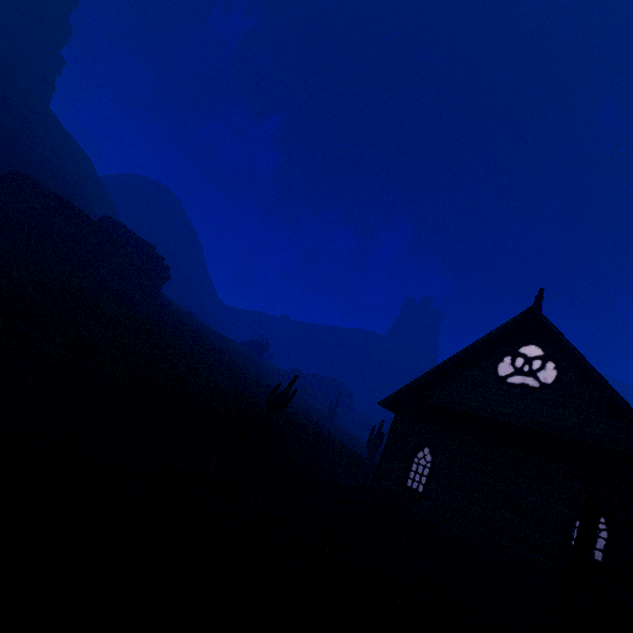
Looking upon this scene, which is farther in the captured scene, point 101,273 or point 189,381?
point 101,273

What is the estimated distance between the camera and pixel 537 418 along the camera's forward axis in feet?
48.2

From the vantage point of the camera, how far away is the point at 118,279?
115ft

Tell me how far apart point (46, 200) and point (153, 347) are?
19313 mm

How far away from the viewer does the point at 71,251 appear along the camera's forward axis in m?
29.5

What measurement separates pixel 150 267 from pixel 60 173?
81.5ft

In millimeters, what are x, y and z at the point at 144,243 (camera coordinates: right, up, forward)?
(-19695, 8087, 44068)

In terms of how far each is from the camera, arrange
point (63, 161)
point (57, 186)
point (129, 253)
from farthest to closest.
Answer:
point (63, 161)
point (57, 186)
point (129, 253)

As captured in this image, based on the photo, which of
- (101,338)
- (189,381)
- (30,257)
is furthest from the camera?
(30,257)

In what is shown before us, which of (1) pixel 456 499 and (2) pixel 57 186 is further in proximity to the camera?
(2) pixel 57 186

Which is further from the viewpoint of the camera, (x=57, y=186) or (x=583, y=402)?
(x=57, y=186)

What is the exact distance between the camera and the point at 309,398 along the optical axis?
7213cm

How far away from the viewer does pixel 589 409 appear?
45.2 feet

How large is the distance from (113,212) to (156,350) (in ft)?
200

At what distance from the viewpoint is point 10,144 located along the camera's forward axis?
4454 centimetres

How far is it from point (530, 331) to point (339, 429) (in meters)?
41.4

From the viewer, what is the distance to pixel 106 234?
35.7 metres

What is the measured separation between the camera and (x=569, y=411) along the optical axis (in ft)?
46.4

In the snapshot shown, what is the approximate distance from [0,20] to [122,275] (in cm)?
5035

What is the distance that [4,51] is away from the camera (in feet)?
181

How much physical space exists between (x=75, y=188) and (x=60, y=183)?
11.2 ft

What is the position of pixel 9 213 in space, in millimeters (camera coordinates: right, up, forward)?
(-20994, 6944, 25963)

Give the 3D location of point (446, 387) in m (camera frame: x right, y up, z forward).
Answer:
(5.71, -3.23, 17.65)
